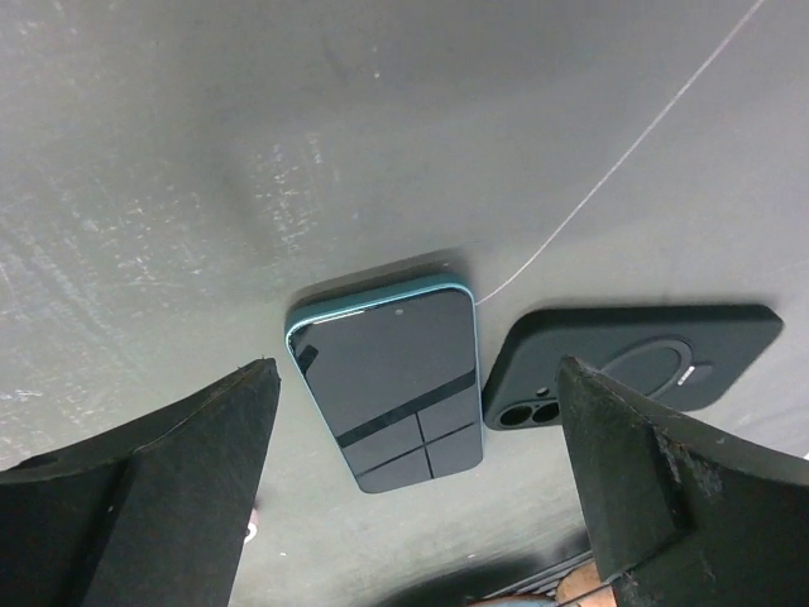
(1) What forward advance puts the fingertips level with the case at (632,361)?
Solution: 51 millimeters
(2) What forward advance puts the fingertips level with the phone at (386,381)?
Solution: 28 millimeters
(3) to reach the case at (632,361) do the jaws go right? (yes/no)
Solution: yes
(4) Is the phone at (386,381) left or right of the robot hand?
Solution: left
